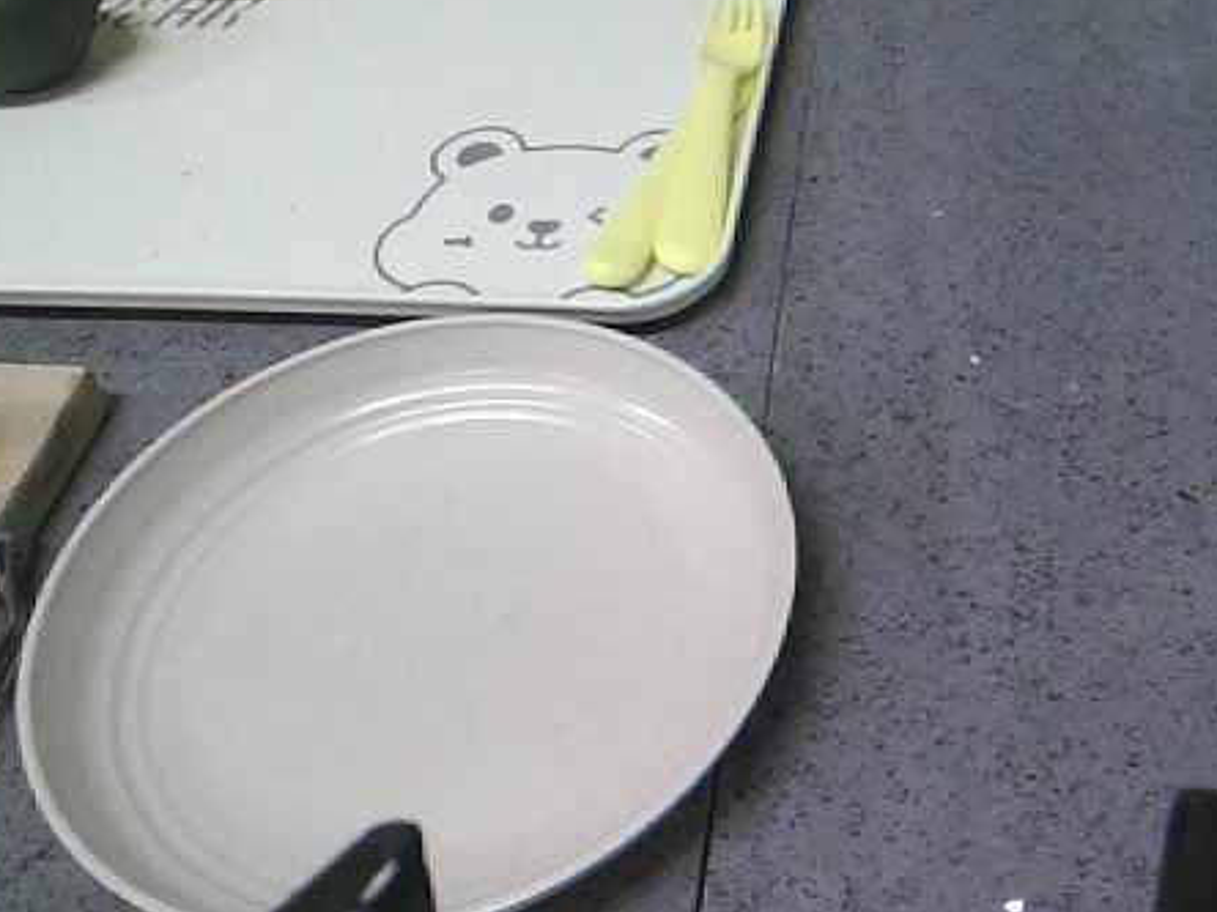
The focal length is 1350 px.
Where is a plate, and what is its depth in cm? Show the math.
Location: (456, 576)
Edges: (28, 638), (787, 611)
Size in pixels = √((787 - 28)² + (638 - 611)²) = 759 px
Actual size ≈ 19.4 cm
Distance = focal length · actual size / size in pixels = 1350 · 19.4 / 759 = 34.5 cm
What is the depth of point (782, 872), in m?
0.317
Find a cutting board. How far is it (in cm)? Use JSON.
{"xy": [6, 431], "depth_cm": 41.1}
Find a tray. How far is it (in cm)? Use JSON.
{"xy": [297, 138], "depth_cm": 52.0}
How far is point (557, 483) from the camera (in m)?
0.397
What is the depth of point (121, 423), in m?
0.433
